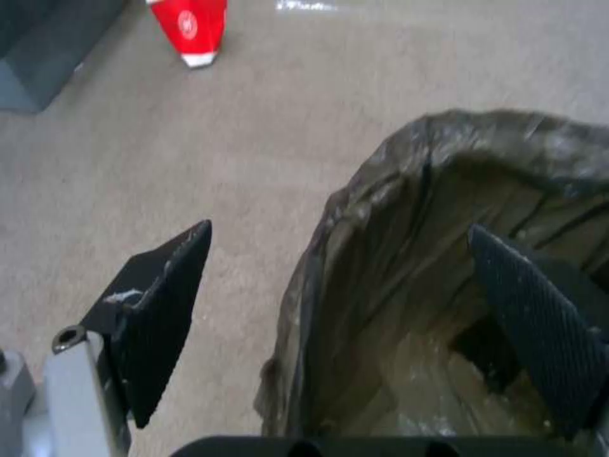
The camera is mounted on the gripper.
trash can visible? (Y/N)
Y

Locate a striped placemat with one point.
No striped placemat in view

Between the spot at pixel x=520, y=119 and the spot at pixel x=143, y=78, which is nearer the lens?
spot at pixel x=520, y=119

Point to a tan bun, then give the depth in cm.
No tan bun in view

